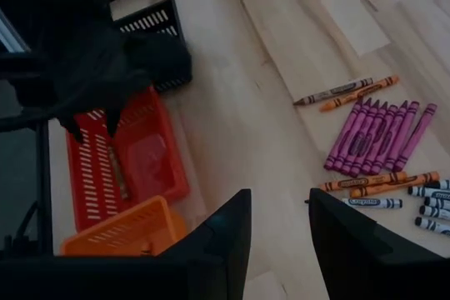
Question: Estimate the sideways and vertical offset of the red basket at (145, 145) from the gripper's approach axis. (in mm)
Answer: To line the gripper up with the red basket at (145, 145) in its own frame, it should move 149 mm to the left and 58 mm down.

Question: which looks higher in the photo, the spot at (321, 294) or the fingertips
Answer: In the photo, the fingertips appear higher than the spot at (321, 294).

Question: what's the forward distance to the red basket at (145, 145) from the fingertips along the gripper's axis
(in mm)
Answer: Something like 228 mm.

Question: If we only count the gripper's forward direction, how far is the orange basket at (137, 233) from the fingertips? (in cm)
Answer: The orange basket at (137, 233) is 14.3 cm ahead.

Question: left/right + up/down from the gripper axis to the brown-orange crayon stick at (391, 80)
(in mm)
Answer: The gripper should go 142 mm to the right and 24 mm up.

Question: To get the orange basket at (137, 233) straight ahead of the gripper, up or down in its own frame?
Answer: In gripper coordinates, the vertical direction toward the orange basket at (137, 233) is down.

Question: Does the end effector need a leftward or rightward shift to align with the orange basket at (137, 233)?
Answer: Left, no doubt.

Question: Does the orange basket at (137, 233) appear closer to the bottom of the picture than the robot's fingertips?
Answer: Yes.

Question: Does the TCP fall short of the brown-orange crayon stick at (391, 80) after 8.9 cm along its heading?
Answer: Yes

